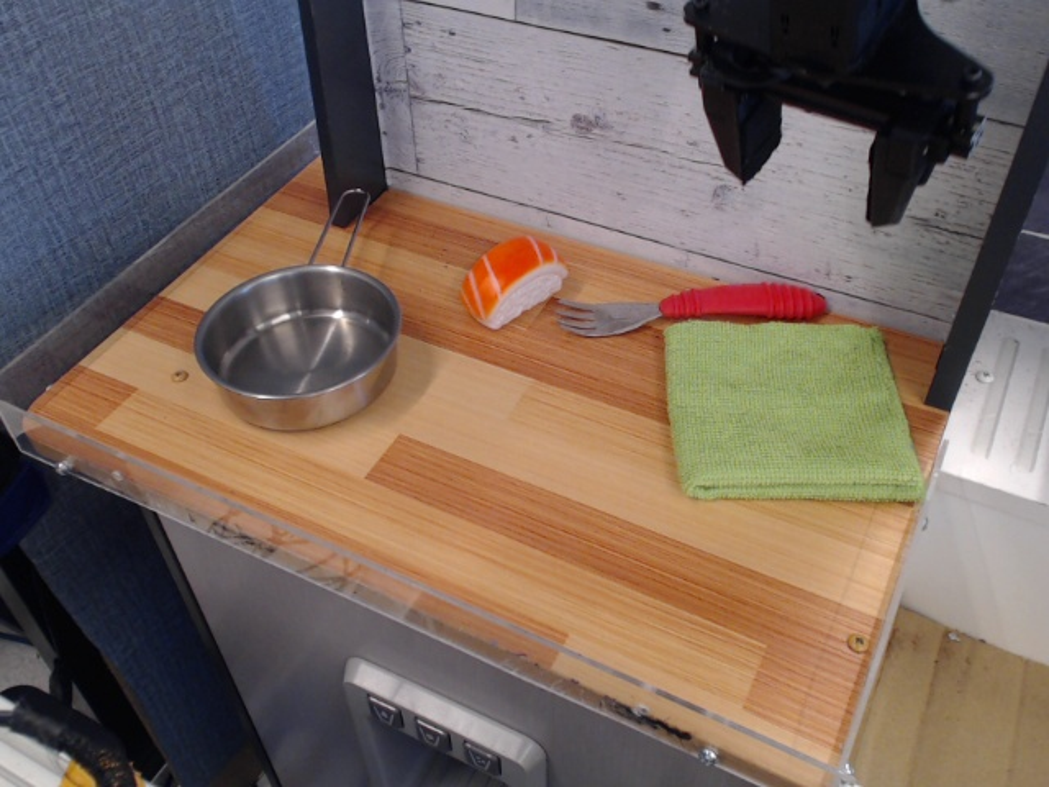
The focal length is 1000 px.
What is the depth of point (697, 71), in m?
0.356
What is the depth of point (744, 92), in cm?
34.1
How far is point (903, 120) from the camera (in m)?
0.309
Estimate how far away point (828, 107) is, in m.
0.330
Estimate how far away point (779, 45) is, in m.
0.312
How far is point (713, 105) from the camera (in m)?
0.350
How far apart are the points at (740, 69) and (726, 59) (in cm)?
0.6
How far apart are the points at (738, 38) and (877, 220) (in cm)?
8.0
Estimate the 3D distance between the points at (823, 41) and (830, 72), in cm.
1.1
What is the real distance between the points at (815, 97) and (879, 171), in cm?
3.2
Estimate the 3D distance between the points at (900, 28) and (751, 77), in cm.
5.1
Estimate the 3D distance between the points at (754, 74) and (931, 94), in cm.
6.4
